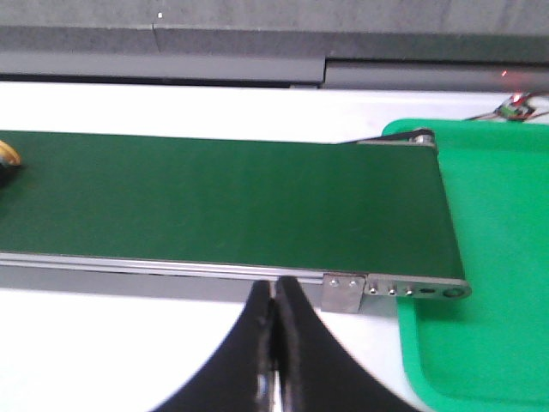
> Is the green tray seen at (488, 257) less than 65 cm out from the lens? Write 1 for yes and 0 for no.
1
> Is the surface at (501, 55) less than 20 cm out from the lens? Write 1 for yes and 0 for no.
0
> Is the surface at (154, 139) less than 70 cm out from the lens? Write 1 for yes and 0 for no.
1
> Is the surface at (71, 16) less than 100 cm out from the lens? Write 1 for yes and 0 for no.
1
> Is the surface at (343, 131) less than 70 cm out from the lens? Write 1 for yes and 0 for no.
1
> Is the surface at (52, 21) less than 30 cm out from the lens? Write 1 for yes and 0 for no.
0
